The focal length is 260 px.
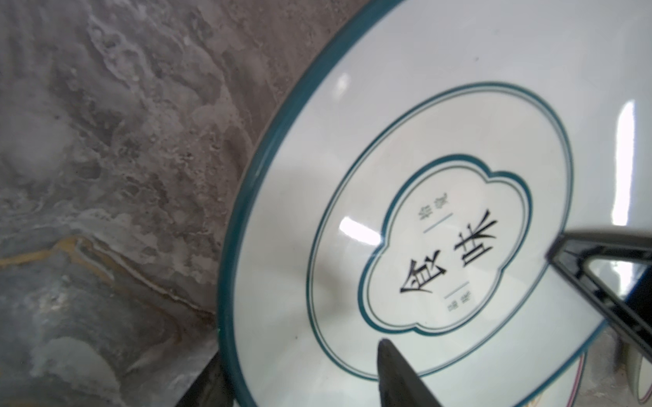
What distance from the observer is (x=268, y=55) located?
101 mm

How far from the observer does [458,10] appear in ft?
0.22

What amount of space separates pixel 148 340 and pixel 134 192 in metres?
0.05

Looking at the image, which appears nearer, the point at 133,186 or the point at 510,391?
the point at 133,186

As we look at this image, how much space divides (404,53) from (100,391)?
14.1 centimetres

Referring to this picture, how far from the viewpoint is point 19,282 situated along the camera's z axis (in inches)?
2.77

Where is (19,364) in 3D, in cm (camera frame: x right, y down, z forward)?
(-9.3, 4.6, 7.2)

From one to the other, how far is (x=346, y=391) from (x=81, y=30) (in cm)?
15.8

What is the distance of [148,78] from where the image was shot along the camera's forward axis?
0.269 ft

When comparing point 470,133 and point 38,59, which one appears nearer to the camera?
point 38,59

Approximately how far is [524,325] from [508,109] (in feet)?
0.40

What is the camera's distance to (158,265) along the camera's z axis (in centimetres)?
8.9

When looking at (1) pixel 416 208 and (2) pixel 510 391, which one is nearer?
(1) pixel 416 208

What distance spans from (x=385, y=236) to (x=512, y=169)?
0.207 ft

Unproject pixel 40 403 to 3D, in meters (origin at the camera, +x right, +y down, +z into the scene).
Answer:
(-0.090, 0.059, 0.075)

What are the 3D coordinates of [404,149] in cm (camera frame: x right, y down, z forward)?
(2.8, -1.8, 9.6)

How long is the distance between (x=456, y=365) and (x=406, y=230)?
0.285 feet

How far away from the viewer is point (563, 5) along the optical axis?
8.1 cm

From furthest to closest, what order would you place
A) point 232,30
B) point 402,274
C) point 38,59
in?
point 402,274 > point 232,30 > point 38,59

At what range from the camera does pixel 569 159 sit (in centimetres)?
12.6

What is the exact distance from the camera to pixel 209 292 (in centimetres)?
9.9

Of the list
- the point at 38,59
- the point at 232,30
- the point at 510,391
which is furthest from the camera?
the point at 510,391

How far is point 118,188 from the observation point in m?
0.08
